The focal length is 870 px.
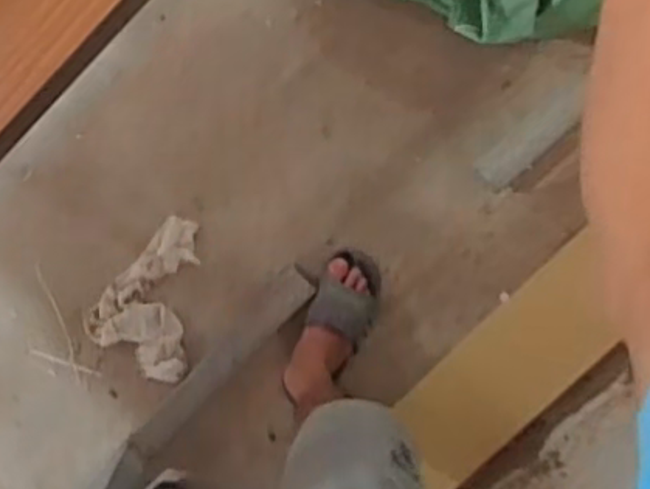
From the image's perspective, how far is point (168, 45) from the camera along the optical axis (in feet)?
4.430

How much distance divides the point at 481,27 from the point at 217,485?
84.4 cm

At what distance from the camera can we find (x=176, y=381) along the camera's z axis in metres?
1.422

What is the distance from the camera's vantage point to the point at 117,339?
1.429 meters

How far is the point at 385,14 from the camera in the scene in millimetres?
1360

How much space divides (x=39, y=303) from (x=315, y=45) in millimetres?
626

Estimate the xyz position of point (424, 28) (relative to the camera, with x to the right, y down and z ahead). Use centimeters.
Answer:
(15.0, -33.4, 135.9)

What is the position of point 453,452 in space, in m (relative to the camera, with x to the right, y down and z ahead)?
(0.192, 0.320, 1.441)

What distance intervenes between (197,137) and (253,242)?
0.646ft

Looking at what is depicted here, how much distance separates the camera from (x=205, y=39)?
1363 mm

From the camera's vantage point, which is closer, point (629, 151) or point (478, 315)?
point (629, 151)

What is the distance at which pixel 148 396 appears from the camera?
1461mm

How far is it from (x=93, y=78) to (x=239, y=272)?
0.397 m

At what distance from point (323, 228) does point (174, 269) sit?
0.829 ft

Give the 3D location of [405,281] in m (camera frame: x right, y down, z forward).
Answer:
(0.124, 0.057, 1.451)

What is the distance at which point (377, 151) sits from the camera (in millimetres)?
1408

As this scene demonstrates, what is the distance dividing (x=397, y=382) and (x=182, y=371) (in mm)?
349

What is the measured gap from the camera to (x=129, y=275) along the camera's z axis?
4.625ft

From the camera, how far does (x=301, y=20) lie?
53.98 inches

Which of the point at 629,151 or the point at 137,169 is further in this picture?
the point at 137,169
